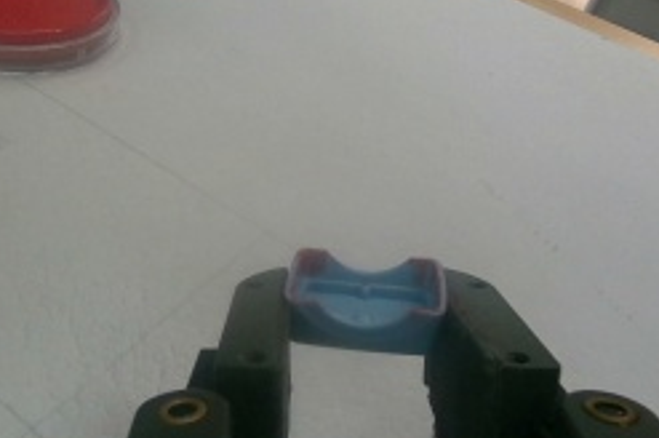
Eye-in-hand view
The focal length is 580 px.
<question>For this image, determine the depth of the light blue cap at (364,297).</question>
<answer>Approximately 8.2 centimetres.</answer>
<question>Give me a length estimate for the light blue cap at (364,297).</question>
<answer>Approximately 2.2 centimetres.</answer>
<question>Could you tell me the width of the light blue cap at (364,297)?</question>
<answer>Approximately 1.1 centimetres.</answer>
